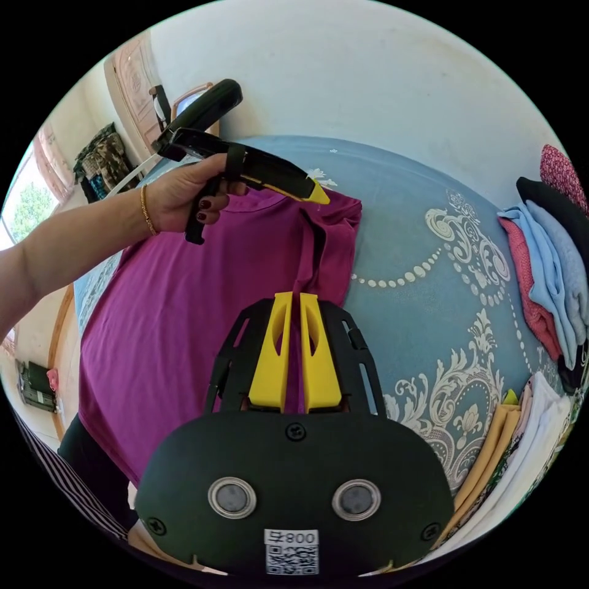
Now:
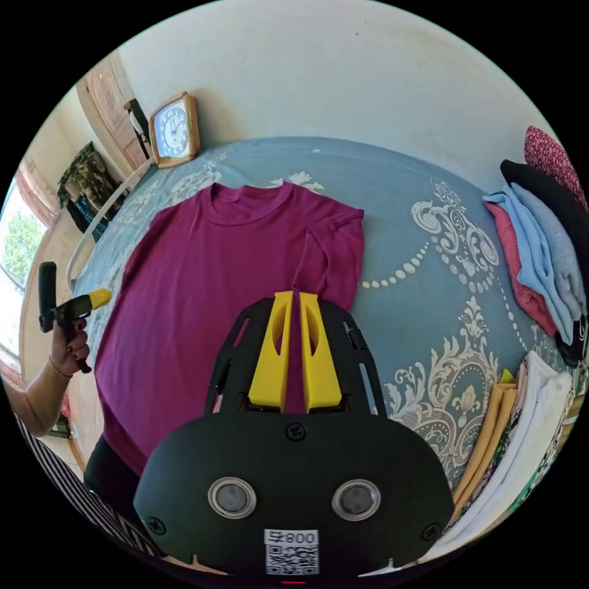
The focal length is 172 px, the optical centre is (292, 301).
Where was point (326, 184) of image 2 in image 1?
[339, 182]
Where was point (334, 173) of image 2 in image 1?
[348, 173]
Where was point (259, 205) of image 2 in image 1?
[267, 195]
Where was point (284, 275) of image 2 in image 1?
[284, 265]
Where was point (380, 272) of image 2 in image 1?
[387, 273]
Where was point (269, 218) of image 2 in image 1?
[276, 207]
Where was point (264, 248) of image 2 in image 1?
[267, 236]
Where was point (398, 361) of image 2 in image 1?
[400, 370]
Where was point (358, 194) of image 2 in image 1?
[371, 195]
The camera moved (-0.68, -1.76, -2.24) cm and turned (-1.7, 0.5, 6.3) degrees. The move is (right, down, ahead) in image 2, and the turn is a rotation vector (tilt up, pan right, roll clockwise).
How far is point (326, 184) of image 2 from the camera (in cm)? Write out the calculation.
Match in image 1: (339, 182)
Lens distortion: too large to triangulate
Depth by eye ≈ 34.1 cm
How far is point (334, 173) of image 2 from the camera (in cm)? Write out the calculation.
Match in image 1: (348, 173)
Lens distortion: too large to triangulate
Depth by eye ≈ 35.6 cm
